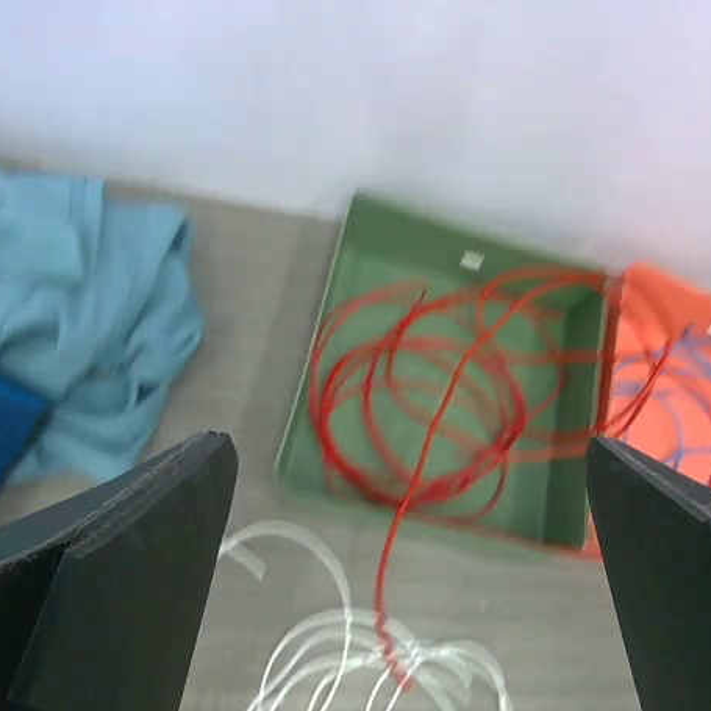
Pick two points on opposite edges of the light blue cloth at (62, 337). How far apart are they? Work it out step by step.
Physical span ≈ 17.0 cm
Edge pixels: (62, 177), (62, 469)
Apparent span = 469 − 177 = 292 px
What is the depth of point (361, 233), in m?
0.429
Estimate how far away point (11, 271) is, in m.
0.312
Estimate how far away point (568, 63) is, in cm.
32.3
